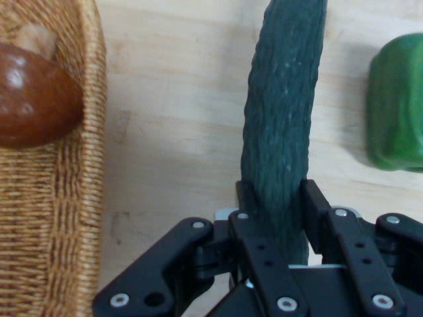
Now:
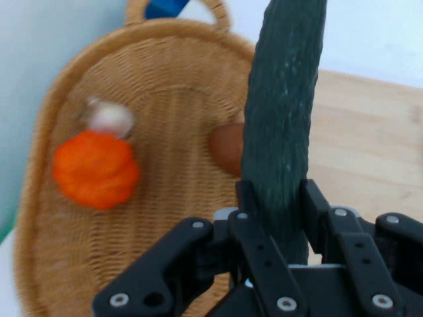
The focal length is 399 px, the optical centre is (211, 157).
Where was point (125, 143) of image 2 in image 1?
out of view
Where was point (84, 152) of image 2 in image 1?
out of view
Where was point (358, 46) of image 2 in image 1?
out of view
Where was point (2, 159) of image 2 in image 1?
out of view
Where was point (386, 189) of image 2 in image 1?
hidden
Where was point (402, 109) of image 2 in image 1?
hidden
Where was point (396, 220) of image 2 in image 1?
on the gripper
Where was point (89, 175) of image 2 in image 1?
out of view
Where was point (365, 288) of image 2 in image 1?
on the gripper
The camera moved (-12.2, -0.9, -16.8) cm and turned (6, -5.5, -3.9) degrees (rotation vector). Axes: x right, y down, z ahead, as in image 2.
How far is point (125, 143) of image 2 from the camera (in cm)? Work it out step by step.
In image 1: out of view, so can't triangulate
Depth ≈ 40.8 cm
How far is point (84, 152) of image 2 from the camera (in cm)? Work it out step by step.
In image 1: out of view, so can't triangulate
Depth ≈ 38.2 cm
